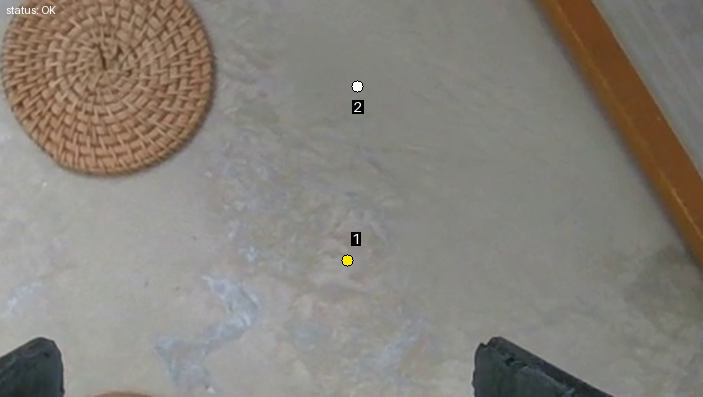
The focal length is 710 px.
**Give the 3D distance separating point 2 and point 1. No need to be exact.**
3 in.

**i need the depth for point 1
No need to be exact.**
13 in.

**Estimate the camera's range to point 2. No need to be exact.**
14 in.

